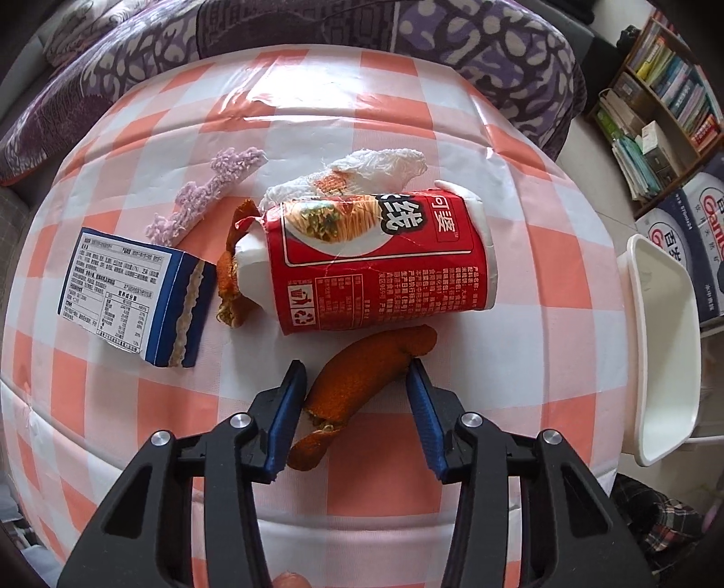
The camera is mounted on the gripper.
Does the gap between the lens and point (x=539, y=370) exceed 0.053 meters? yes
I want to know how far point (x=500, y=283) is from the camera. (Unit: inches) 5.5 inches
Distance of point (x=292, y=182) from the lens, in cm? 12.2 centimeters
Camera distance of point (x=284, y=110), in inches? 6.3 inches
